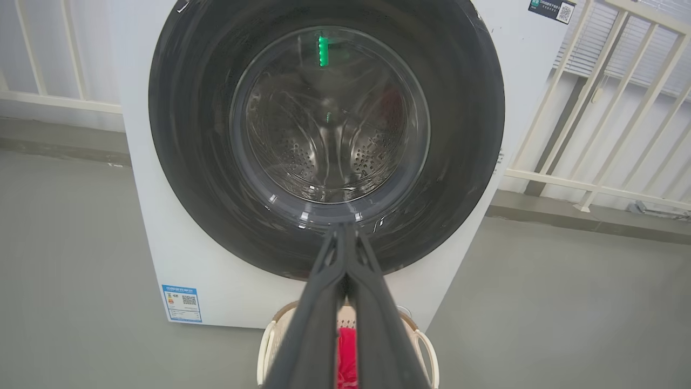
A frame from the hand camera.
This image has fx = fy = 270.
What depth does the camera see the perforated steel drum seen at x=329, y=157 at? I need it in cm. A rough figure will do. 44 cm
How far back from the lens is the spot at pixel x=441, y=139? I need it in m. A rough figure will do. 0.37 m
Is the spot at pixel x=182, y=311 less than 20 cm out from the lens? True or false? False
